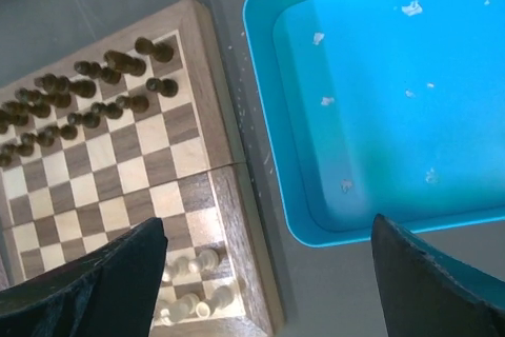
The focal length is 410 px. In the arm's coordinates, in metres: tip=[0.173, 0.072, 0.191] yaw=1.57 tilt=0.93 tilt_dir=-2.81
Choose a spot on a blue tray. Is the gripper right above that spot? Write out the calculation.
Blue tray: pixel (417, 82)
Where the gripper would land: (365, 194)
Error right in the image: about 0.037 m
Error up in the image: about 0.082 m
Image right, in the arm's axes = (cos(yaw), sin(yaw)) = (cos(1.57), sin(1.57)) = (0.001, 1.000)
Image up, in the arm's axes = (-sin(yaw), cos(yaw)) = (-1.000, 0.001)
Move = error right * image right + error up * image up = 0.037 * (0.001, 1.000) + 0.082 * (-1.000, 0.001) = (-0.082, 0.037) m
Goal = tip + move = (0.173, 0.072) + (-0.082, 0.037) = (0.091, 0.109) m
Distance to move = sqrt((-0.082)^2 + 0.037^2) = 0.090 m
Lined up (within 0.02 m)? 0.090 >= 0.02, so no
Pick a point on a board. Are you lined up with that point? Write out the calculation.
Board: pixel (248, 230)
Where the gripper would land: (365, 194)
Error right in the image: about -0.089 m
Error up in the image: about -0.031 m
Image right, in the arm's axes = (cos(yaw), sin(yaw)) = (cos(1.57), sin(1.57)) = (0.001, 1.000)
Image up, in the arm's axes = (-sin(yaw), cos(yaw)) = (-1.000, 0.001)
Move = error right * image right + error up * image up = -0.089 * (0.001, 1.000) + (-0.031) * (-1.000, 0.001) = (0.031, -0.089) m
Goal = tip + move = (0.173, 0.072) + (0.031, -0.089) = (0.204, -0.017) m
Distance to move = sqrt(0.031^2 + (-0.089)^2) = 0.094 m
Lined up (within 0.02 m)? 0.094 >= 0.02, so no
